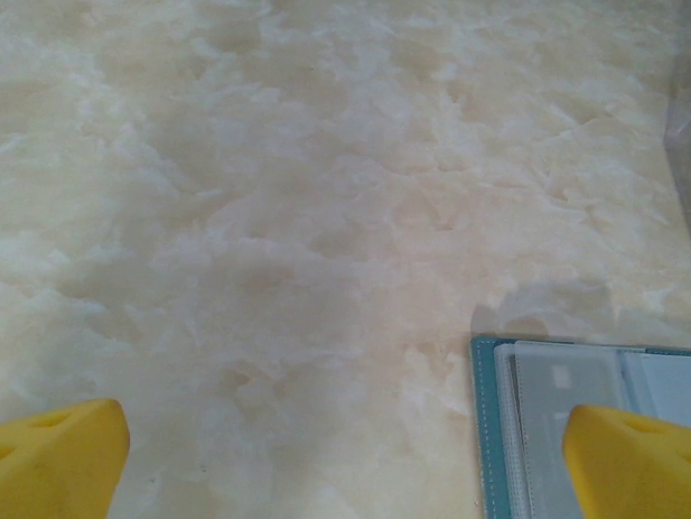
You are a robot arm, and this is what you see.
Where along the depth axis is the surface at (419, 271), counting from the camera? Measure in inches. I'd estimate 9.8 in.
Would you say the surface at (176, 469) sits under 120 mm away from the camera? No
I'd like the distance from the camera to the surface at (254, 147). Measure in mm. 272 mm from the camera.
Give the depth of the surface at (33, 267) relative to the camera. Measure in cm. Roughly 22.0 cm.
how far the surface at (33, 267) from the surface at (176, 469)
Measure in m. About 0.126 m.
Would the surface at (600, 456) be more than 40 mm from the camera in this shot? Yes
